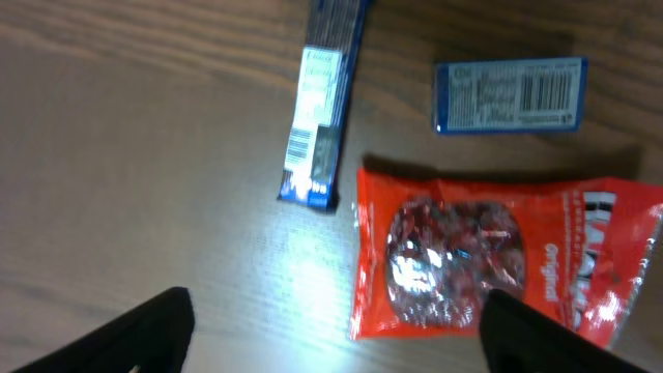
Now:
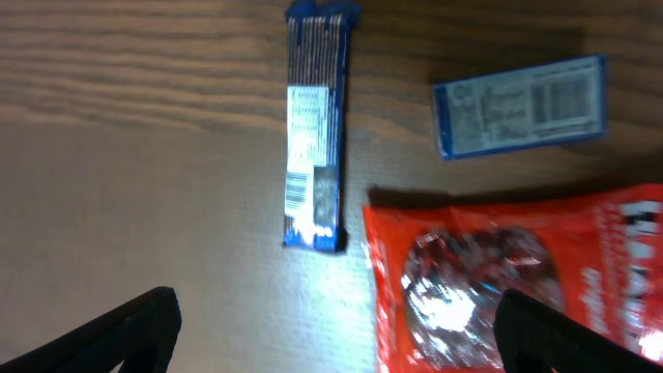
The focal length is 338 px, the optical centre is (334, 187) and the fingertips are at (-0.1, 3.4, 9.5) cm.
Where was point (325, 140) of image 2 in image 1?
[332, 102]
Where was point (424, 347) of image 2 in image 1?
[397, 305]
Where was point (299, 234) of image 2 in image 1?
[295, 189]
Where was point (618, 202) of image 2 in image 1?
[583, 190]
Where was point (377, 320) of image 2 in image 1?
[356, 279]
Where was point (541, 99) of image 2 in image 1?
[529, 89]
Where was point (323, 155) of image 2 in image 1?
[328, 116]
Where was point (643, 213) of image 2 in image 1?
[602, 203]
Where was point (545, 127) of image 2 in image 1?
[529, 115]
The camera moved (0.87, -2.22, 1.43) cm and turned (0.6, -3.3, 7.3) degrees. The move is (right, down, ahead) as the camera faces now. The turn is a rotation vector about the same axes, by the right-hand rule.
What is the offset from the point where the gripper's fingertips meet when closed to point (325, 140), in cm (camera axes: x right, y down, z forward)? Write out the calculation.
Match in image 1: (332, 102)
Lens distortion: small
With the camera's turn undone = (332, 102) rotated by (-0.6, 3.3, -7.3) degrees = (341, 105)
Disparity in y = 105 - 140 = -35 px
Pixels from centre = 105 - 187 = -82 px
Depth = (focal length * move down - pixels from centre * move ahead) / disparity = (338 * (-2.22) - (-82) * 1.43) / (-35) = (-750.36 - (-117.26)) / (-35) = -633.1 / (-35) = 18.1 cm
Right of the camera = (x - centre x) * depth / focal length = (325 - 334) * 18.1 / 338 = -0.5 cm
Down from the camera = (y - centre y) * depth / focal length = (140 - 187) * 18.1 / 338 = -2.5 cm
From the fingertips = (right, down, depth) - fingertips = (-0.5, -2.5, 18.1) - (-0.1, 3.4, 9.5) = (-0.4, -5.9, 8.6) cm
Is that point where the fingertips would close? no
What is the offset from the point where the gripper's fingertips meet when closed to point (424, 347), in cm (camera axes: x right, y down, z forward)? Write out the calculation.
Match in image 1: (397, 305)
Lens distortion: small
With the camera's turn undone = (397, 305) rotated by (-0.6, 3.3, -7.3) degrees = (433, 300)
Disparity in y = 300 - 347 = -47 px
Pixels from centre = 300 - 187 = 113 px
Depth = (focal length * move down - pixels from centre * move ahead) / disparity = (338 * (-2.22) - 113 * 1.43) / (-47) = (-750.36 - 161.59) / (-47) = -911.95 / (-47) = 19.4 cm
Right of the camera = (x - centre x) * depth / focal length = (424 - 334) * 19.4 / 338 = 5.2 cm
Down from the camera = (y - centre y) * depth / focal length = (347 - 187) * 19.4 / 338 = 9.2 cm
From the fingertips = (right, down, depth) - fingertips = (5.2, 9.2, 19.4) - (-0.1, 3.4, 9.5) = (5.3, 5.8, 9.9) cm
Is that point where the fingertips would close? no
